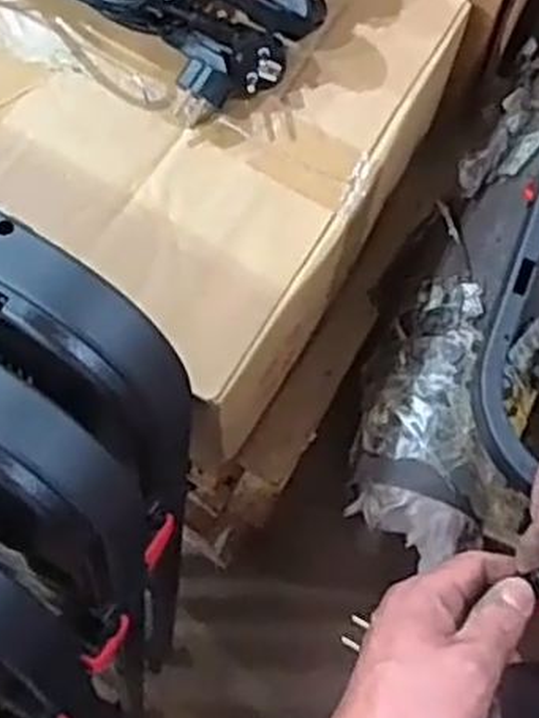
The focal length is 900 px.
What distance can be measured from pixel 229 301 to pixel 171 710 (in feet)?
3.17

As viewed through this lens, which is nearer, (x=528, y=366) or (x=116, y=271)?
(x=116, y=271)

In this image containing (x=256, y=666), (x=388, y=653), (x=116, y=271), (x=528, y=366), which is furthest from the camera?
(x=256, y=666)

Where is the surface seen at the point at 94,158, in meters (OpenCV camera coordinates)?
(-0.114, -0.131, 0.570)

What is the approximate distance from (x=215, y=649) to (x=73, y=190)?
94.1 cm

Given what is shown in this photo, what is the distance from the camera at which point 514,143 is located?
63.5 cm

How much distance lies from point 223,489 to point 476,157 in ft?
1.14

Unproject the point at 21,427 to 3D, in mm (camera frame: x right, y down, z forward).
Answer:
(-108, 29, 399)

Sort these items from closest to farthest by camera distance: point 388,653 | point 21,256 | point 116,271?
point 21,256
point 388,653
point 116,271

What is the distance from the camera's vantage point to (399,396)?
0.60 meters

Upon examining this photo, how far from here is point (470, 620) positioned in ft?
1.66

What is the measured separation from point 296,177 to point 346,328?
254 millimetres

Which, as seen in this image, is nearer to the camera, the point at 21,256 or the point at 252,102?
the point at 21,256

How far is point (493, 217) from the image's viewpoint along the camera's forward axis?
0.62 meters

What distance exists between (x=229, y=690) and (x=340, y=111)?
1009 mm

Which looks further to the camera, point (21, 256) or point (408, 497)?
point (408, 497)

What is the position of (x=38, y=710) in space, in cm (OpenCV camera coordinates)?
(-12.3, 18.5, 50.9)

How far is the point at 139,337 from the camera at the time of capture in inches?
16.58

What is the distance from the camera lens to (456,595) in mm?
514

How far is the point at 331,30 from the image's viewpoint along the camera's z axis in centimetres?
58.9

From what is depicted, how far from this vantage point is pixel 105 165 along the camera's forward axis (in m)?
0.57

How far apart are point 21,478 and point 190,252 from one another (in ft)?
0.66

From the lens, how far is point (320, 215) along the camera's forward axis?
1.825 feet
